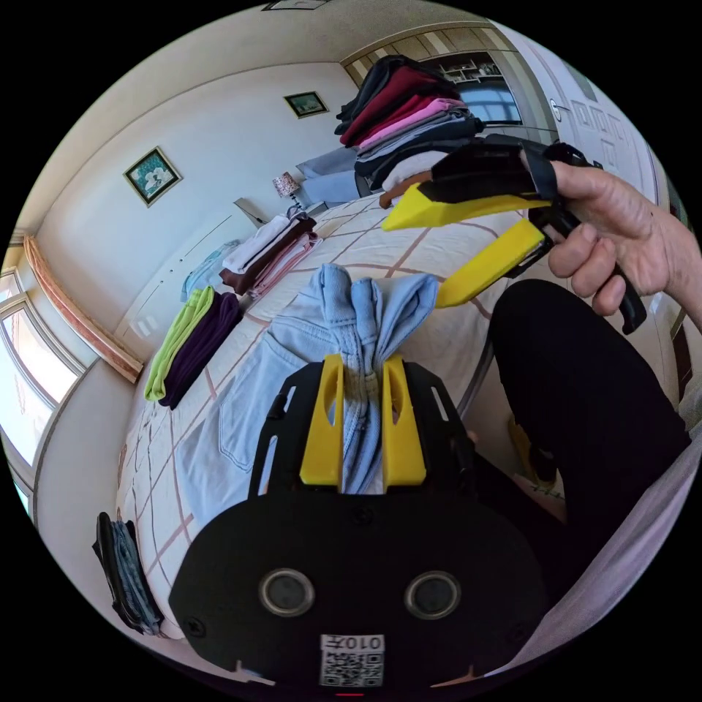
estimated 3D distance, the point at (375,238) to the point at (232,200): 298.1 centimetres
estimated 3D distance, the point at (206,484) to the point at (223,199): 339.8 centimetres
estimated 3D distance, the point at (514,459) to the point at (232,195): 400.2 centimetres
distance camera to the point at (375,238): 62.6 centimetres
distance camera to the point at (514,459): 74.6 centimetres
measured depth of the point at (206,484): 29.3 centimetres
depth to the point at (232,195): 205.9 centimetres
